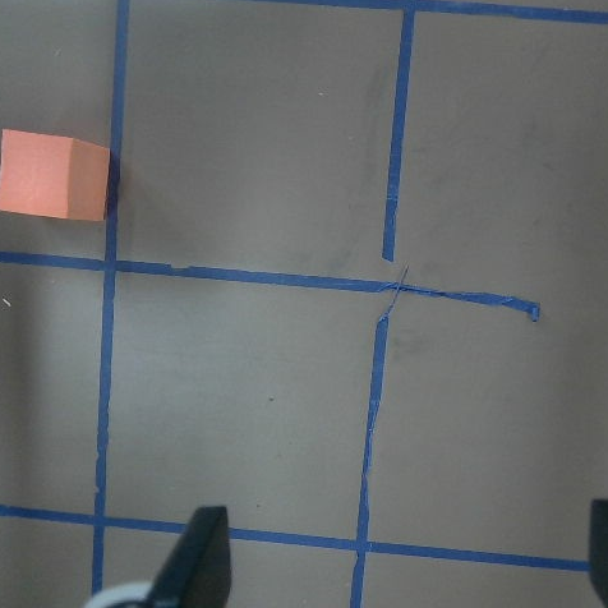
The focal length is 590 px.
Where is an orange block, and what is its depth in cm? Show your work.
Position in the image: (54, 176)
Edge pixels: (49, 216), (58, 136)
Span in pixels = sqrt((58 - 49)**2 + (216 - 136)**2) = 81 px
Actual span ~ 6.2 cm
Distance = focal length * actual span / span in pixels = 590 * 6.2 / 81 = 45.2 cm
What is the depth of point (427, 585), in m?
0.54
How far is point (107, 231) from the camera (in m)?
0.52
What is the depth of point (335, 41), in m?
0.50
